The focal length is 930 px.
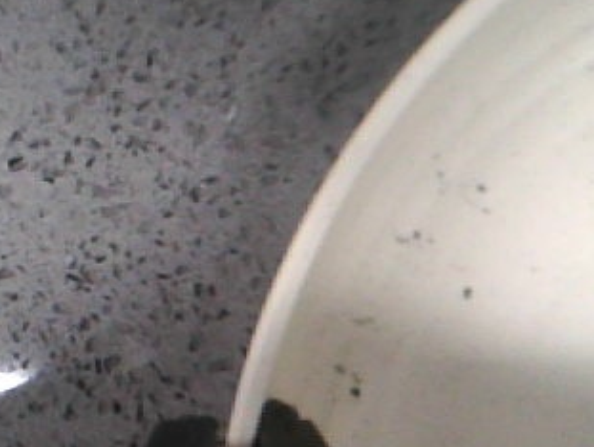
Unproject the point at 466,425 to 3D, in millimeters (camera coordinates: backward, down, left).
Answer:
(-155, 33, -28)

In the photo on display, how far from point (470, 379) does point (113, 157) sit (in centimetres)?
6.9

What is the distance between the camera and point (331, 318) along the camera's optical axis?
143 mm

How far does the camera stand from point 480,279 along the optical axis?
0.15 meters

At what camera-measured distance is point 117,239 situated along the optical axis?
0.15 m

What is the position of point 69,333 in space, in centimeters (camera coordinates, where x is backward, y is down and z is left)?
(-15.1, 1.8, 3.7)

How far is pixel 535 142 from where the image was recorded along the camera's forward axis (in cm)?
15.0

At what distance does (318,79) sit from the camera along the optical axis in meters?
0.15

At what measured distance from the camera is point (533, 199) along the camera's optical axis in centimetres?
15.2

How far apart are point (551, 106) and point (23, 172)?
3.31 inches

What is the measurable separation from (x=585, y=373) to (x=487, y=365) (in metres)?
0.02

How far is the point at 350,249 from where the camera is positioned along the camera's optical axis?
143 millimetres

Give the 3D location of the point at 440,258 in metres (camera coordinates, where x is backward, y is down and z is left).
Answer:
(-0.150, 0.006, -0.023)

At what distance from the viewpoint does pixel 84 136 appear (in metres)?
0.15

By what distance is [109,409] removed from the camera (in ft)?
0.50

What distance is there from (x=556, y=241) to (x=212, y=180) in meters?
0.06

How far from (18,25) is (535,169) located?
0.09m
